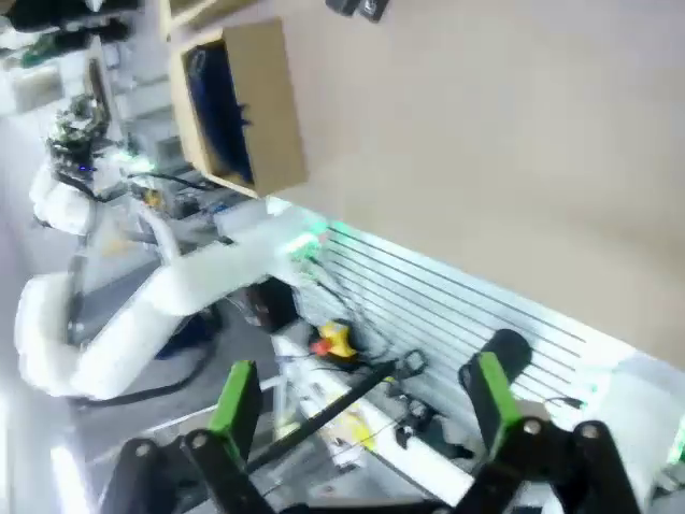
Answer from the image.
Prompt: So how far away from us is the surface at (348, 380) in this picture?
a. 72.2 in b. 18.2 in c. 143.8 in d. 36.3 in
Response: d

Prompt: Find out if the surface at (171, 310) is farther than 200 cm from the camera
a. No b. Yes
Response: a

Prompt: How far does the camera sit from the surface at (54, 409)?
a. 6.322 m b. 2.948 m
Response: b

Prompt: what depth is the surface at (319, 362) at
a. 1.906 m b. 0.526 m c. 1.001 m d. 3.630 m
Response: c

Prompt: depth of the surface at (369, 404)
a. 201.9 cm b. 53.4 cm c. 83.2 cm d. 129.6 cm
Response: c

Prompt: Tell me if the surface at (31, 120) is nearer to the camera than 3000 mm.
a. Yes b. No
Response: b

